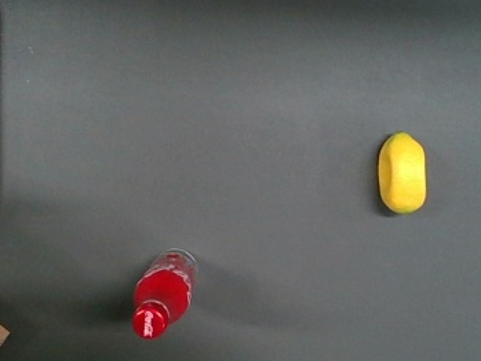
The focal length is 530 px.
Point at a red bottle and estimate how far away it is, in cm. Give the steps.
Location: (161, 298)
Edge pixels: (135, 289), (190, 299)
Span in the image = √((190 − 135)² + (299 − 289)²) = 56 px
Actual span ≈ 5.2 cm
Depth = focal length × actual span / span in the image = 530 × 5.2 / 56 = 49.2 cm
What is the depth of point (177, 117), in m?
0.596
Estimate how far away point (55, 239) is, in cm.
61.1
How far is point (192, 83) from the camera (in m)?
0.592
